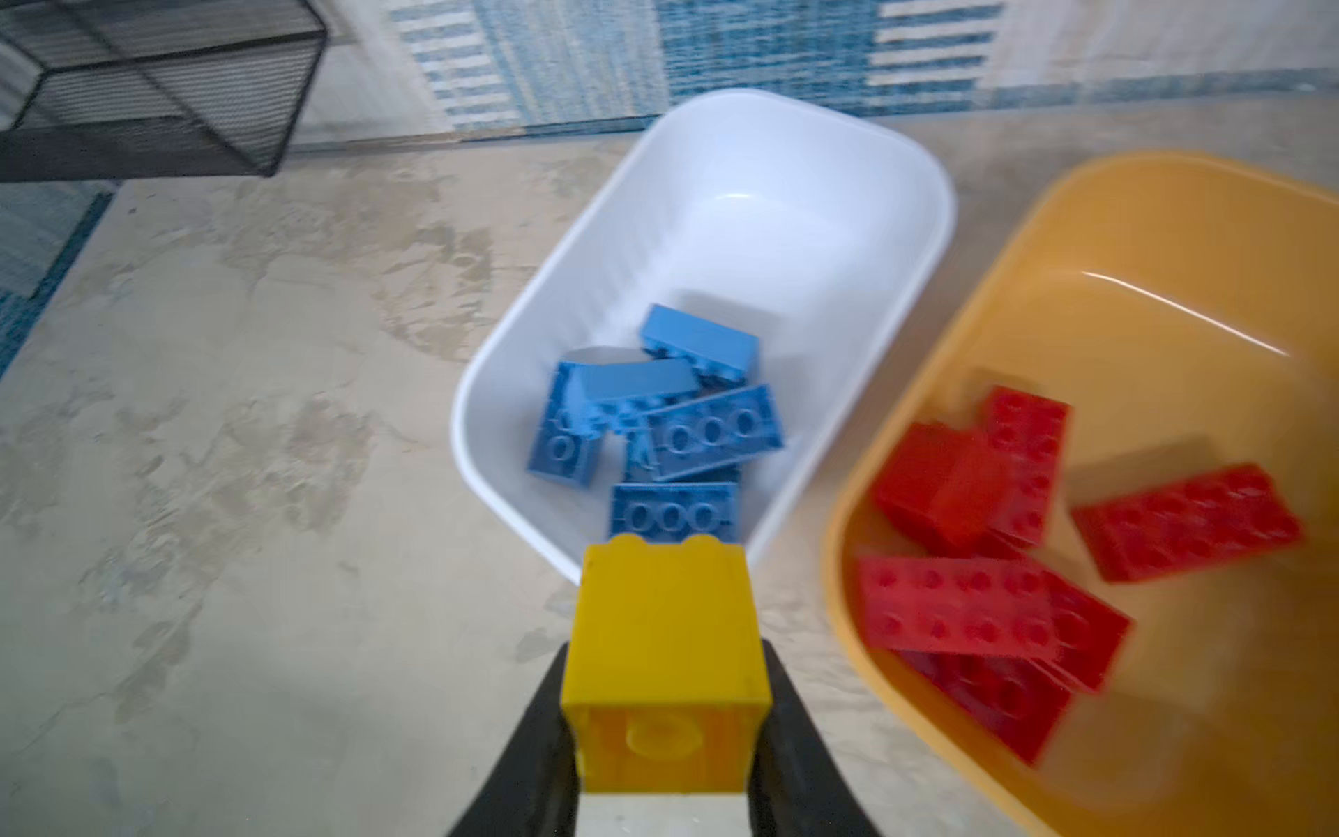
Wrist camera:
width of the yellow lego @ (667, 692): 1.2 inches
closer: the yellow tub @ (1155, 303) or the red lego @ (1215, 518): The red lego
